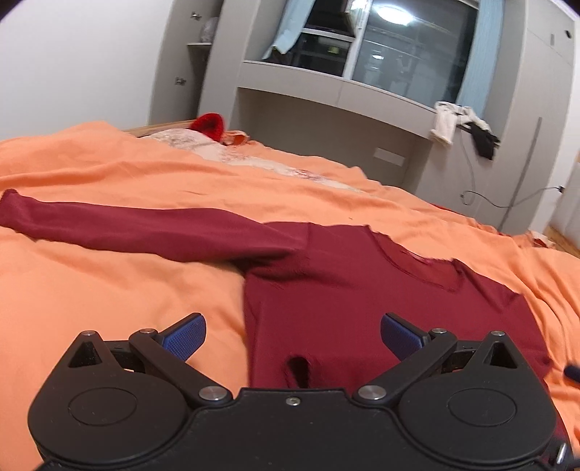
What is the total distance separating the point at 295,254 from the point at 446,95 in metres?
2.634

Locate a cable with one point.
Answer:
(504, 206)

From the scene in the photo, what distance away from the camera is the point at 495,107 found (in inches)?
55.89

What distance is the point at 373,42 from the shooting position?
73.86 inches

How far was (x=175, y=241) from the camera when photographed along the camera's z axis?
268 millimetres

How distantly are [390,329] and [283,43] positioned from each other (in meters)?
2.108

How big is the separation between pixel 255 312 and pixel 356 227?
0.262 metres

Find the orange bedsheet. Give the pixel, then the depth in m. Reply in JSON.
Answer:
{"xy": [108, 308], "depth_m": 0.171}

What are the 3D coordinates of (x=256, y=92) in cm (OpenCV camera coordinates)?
(-30.7, -125.4, 186.4)

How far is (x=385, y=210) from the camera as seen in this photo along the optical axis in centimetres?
58.1

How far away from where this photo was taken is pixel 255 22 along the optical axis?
1364 millimetres

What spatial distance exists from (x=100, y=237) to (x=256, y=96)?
2041 millimetres

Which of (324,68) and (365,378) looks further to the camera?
(324,68)

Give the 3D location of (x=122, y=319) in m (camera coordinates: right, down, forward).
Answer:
(-0.129, 0.051, 0.167)

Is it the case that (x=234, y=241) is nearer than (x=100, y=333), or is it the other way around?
(x=100, y=333)

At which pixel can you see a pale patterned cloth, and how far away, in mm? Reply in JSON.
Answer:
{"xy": [225, 151], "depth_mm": 873}

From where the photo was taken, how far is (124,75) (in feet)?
3.853

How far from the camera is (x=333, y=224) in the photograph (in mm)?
457

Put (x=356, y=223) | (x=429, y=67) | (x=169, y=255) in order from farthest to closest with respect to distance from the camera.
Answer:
(x=429, y=67) → (x=356, y=223) → (x=169, y=255)

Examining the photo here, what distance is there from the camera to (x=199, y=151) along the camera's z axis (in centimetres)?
81.3
